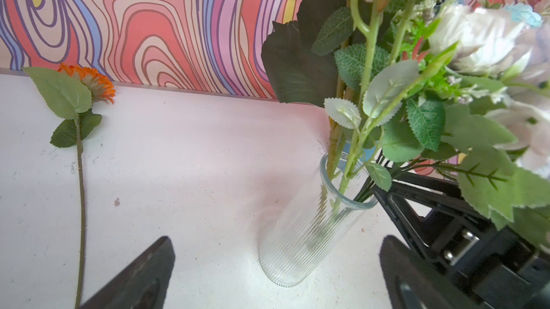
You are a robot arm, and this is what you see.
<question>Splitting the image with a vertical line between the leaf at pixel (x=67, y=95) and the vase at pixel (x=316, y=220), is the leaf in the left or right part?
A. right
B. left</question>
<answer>B. left</answer>
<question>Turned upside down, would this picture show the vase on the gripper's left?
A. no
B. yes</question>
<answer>B. yes</answer>
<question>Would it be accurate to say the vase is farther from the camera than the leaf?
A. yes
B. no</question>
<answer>B. no</answer>
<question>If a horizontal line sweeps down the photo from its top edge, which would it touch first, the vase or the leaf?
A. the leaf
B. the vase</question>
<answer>A. the leaf</answer>
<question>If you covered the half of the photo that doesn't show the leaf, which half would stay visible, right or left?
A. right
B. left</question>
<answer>B. left</answer>
